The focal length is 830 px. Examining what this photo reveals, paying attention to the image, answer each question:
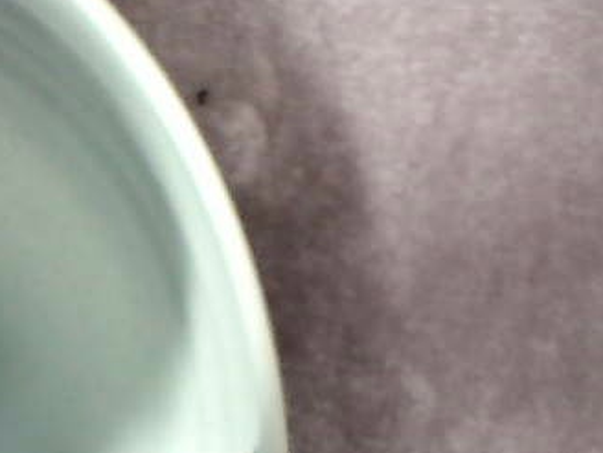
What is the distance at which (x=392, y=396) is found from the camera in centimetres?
13.3

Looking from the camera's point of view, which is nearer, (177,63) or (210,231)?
(210,231)

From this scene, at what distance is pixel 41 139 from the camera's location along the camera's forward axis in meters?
0.142

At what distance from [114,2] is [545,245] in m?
0.084

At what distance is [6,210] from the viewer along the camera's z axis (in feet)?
0.477

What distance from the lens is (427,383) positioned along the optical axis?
0.132 m

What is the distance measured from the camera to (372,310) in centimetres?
13.5

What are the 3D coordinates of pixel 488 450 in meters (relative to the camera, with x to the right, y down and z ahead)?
(0.029, 0.035, 0.129)

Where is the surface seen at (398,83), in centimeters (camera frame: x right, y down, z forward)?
(1.5, -2.3, 13.6)

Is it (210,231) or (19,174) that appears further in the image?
(19,174)

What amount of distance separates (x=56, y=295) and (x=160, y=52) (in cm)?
4.6

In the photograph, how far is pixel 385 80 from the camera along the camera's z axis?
13.7 centimetres

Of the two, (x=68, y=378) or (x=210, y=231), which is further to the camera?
(x=68, y=378)

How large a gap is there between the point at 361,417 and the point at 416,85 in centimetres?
5.4

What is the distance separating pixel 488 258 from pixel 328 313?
0.088ft

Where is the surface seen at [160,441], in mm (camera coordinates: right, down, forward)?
(-24, 37, 138)

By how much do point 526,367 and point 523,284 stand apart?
1.3 centimetres

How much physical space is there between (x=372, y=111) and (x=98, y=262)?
2.07 inches

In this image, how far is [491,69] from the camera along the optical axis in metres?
0.133

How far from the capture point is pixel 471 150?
0.437ft

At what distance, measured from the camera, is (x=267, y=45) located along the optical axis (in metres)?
0.141
